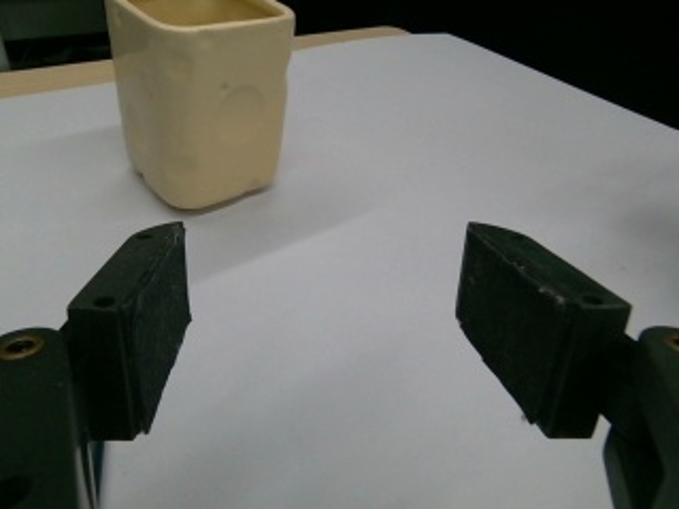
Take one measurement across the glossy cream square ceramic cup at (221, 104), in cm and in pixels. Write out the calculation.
True span ≈ 9.5 cm
Edge pixels: (120, 104), (284, 104)
Span in pixels = 284 − 120 = 164 px
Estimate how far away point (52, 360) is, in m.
0.066
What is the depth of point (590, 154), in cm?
41.1
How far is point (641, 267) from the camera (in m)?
0.296
